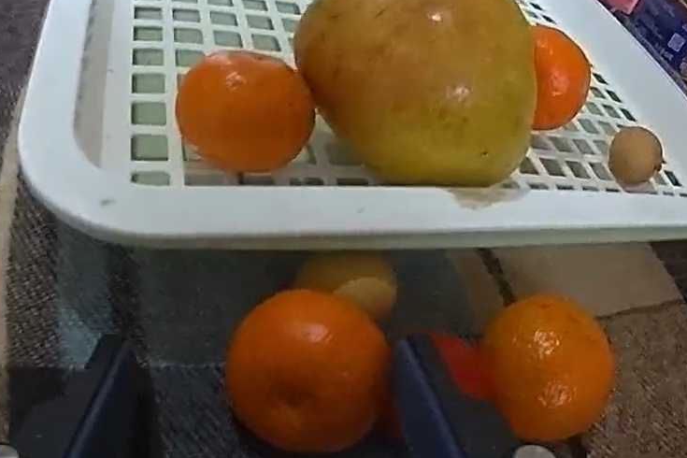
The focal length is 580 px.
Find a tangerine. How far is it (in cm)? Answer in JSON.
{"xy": [309, 363], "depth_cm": 11.2}
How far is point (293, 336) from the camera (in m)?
0.115
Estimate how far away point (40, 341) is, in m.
0.132
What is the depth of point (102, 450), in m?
0.089
